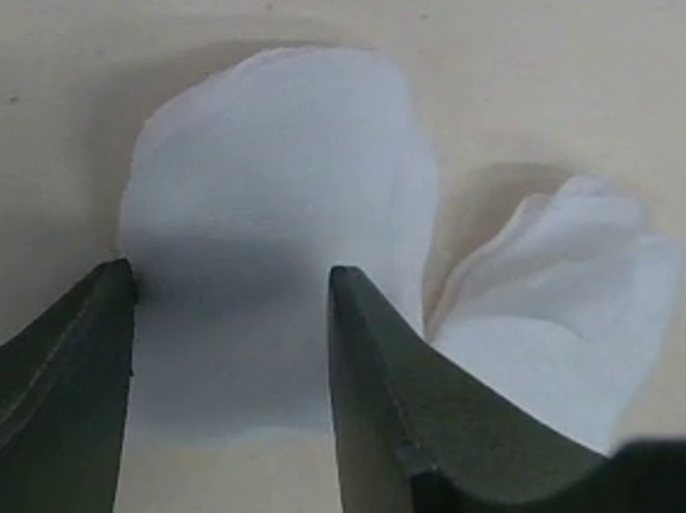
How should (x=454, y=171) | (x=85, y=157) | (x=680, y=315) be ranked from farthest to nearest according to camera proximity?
(x=680, y=315), (x=454, y=171), (x=85, y=157)

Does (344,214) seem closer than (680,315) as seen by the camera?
Yes

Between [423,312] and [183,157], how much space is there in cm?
5.9

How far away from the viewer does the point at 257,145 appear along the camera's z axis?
0.14 meters

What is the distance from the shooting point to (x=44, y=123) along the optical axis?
0.13 meters

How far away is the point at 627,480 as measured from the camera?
3.6 cm

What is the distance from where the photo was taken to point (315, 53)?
0.470 ft

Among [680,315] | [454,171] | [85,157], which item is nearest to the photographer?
[85,157]

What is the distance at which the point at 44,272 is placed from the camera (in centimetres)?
14.3

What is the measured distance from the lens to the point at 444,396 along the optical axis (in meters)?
0.10

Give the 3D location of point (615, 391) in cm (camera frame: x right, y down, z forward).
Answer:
(5.3, 2.6, 19.3)

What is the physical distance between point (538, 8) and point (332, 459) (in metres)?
0.09

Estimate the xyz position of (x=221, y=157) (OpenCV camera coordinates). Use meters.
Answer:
(-0.019, -0.015, 0.142)

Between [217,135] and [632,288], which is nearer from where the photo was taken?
[217,135]

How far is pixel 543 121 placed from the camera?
0.17 metres

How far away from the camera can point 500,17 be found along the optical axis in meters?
0.16

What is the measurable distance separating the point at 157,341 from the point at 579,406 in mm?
86

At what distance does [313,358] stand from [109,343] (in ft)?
0.15

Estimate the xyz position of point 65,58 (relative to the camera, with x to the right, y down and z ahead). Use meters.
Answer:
(-0.040, -0.029, 0.132)

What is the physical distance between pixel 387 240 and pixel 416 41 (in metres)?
0.03

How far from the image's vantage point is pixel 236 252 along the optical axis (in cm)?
14.8

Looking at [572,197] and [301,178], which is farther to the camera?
[572,197]

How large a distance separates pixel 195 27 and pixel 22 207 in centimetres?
3.7
